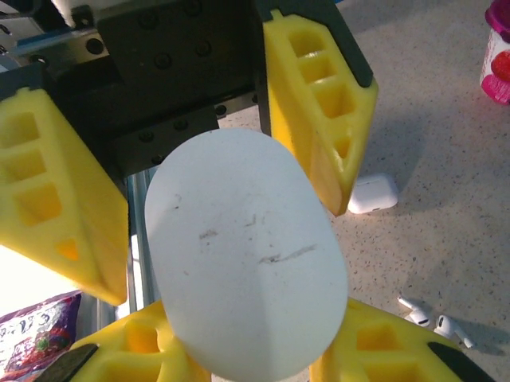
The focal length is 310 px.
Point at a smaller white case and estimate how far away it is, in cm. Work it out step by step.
Position in the image: (374, 192)
Opposite edges: (367, 176), (375, 210)
Size in pixels = √((375 − 367)² + (210 − 176)²) = 35 px
True size ≈ 4.2 cm
Depth = focal length × true size / size in pixels = 310 × 4.2 / 35 = 37.2 cm
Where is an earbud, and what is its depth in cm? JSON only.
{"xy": [447, 326], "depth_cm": 27.0}
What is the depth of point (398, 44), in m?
0.51
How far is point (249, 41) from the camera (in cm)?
11.9
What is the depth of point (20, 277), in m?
0.45
